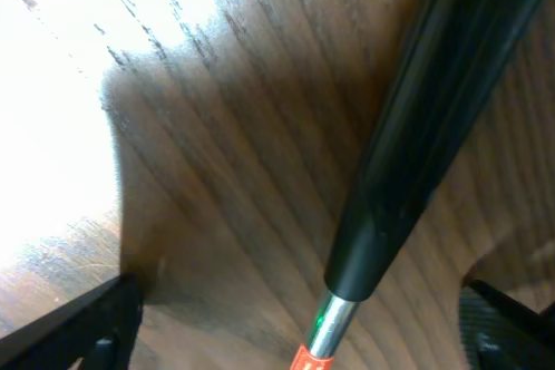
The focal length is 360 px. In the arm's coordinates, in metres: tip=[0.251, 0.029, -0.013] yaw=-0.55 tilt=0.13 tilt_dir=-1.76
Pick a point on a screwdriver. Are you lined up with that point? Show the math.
Screwdriver: at (466, 31)
Going straight down, the gripper lands at: (298, 293)
Gap right in the image ≈ 0.024 m
Gap up in the image ≈ 0.068 m
Image right, in the arm's axes = (cos(yaw), sin(yaw)) = (cos(-0.55), sin(-0.55)) = (0.853, -0.523)
Image up, in the arm's axes = (-sin(yaw), cos(yaw)) = (0.523, 0.853)
Move = gap right · image right + gap up · image up = 0.024 · (0.853, -0.523) + 0.068 · (0.523, 0.853) = (0.056, 0.045) m
New position = tip + move = (0.251, 0.029) + (0.056, 0.045) = (0.307, 0.074) m
Length of the move = √(0.056² + 0.045²) = 0.072 m
Lined up (within 0.02 m)? 0.072 ≥ 0.02, so no
